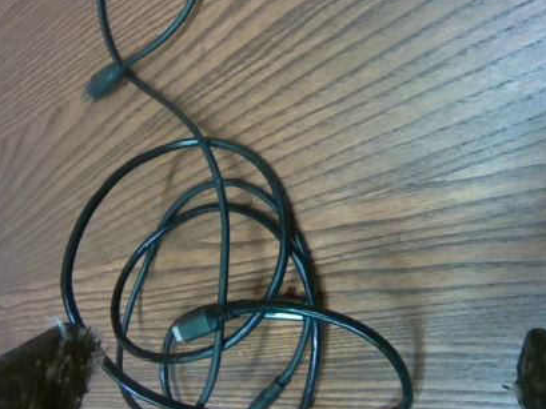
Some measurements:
How much distance separates the camera from point (128, 284)?
0.299 m or so.
Tell me the distance from the viewpoint to point (530, 121).
Approximately 0.153 m.
Tell me which of point (95, 384) and point (124, 96) sits nearer to the lens.
point (124, 96)
Estimate how far from the lens point (140, 300) is.
Roughly 0.293 m from the viewpoint.
distance from camera to point (102, 19)?
Estimated at 0.283 m.
Tell me the distance from the viewpoint to point (373, 235).
Close to 0.195 m.
